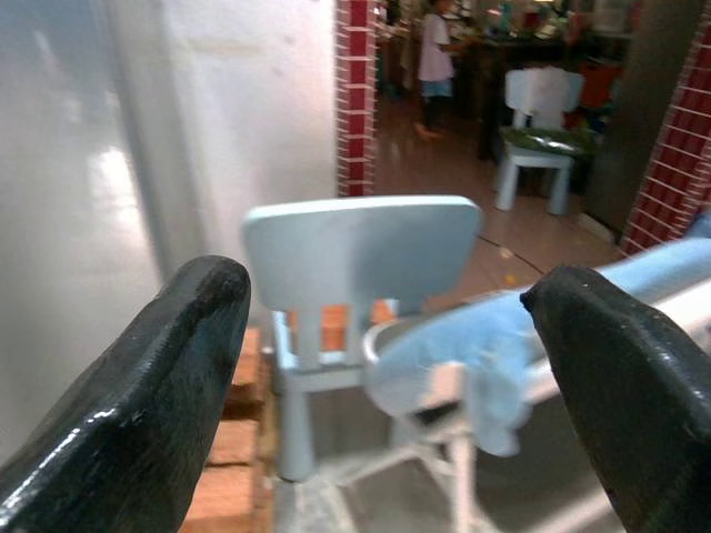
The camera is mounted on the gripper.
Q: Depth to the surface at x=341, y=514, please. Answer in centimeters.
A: Somewhere near 88.6cm.
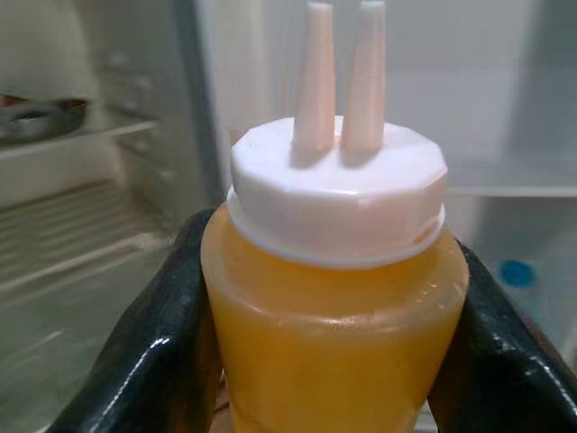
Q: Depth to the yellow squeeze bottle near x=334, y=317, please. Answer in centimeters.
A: Somewhere near 5.4cm.
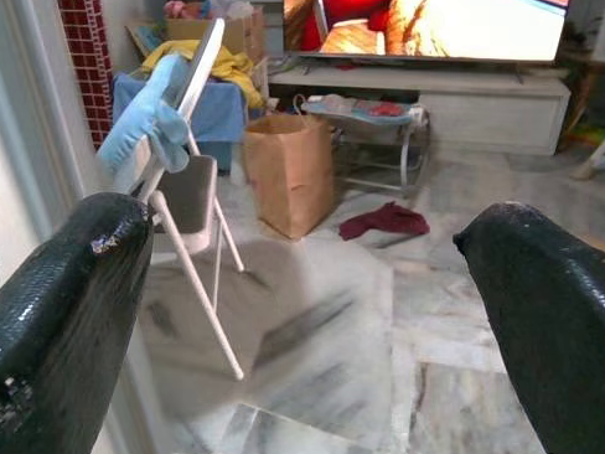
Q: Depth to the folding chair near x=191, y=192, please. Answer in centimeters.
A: Somewhere near 102.3cm.
